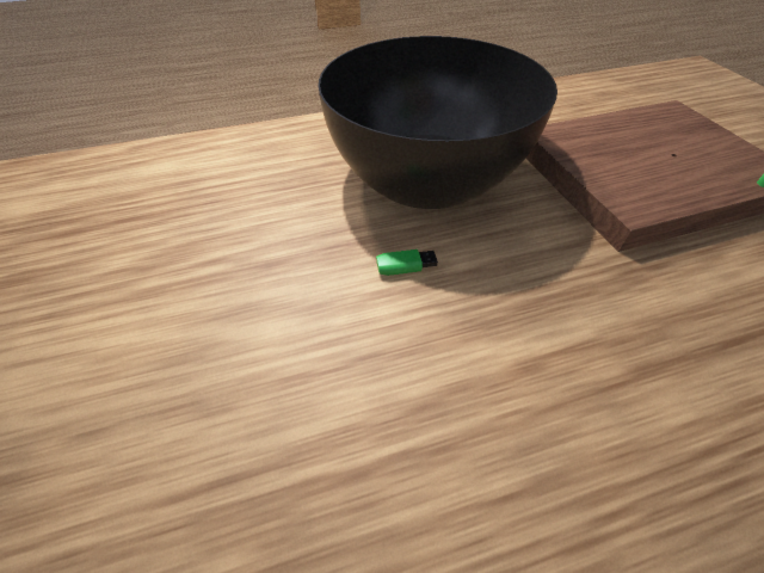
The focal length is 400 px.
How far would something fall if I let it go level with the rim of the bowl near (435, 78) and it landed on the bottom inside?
3 inches

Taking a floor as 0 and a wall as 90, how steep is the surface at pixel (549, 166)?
90°

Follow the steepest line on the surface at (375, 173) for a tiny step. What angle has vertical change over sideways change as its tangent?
70°

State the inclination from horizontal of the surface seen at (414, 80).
71°

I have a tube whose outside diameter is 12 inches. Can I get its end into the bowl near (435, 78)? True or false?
False

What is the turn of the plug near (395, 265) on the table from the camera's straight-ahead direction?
81°

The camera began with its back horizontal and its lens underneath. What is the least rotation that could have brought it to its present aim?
40°

